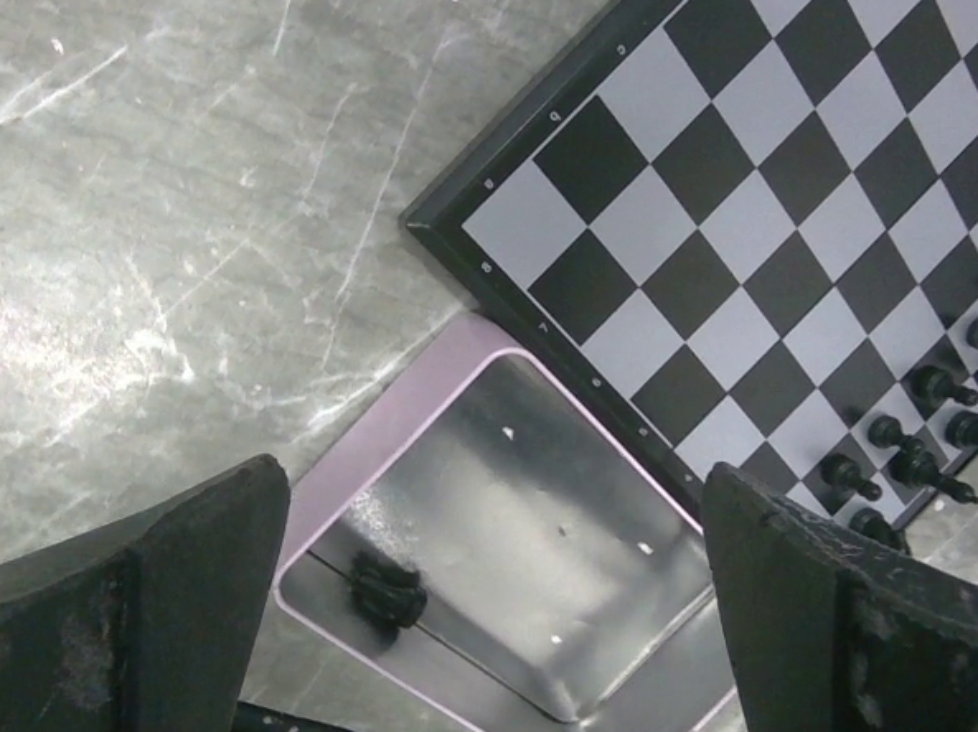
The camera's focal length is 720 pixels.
Before grasping the chequered board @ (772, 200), should you move the gripper right? Yes or no?
Answer:
yes
find the forward offset of the chequered board from the fingertips along the tool axis
Report lengths in millimeters. Digits only.
Answer:
148
